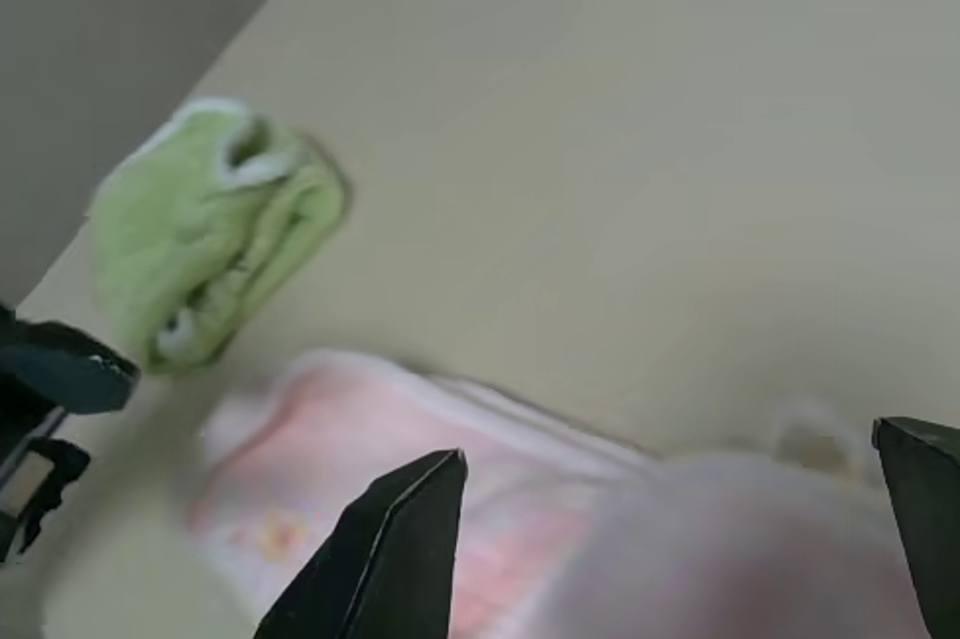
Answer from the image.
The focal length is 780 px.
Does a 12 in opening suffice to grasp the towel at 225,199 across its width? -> Yes
